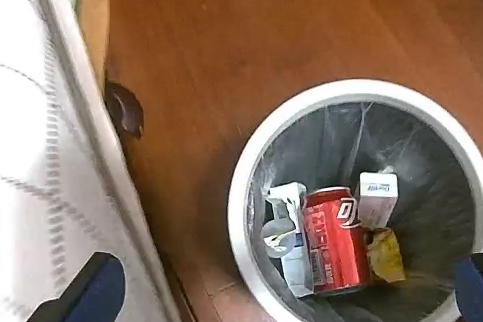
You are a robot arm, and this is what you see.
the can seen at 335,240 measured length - 0.11 m
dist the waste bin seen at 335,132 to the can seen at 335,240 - 0.11 m
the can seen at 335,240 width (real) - 0.06 m
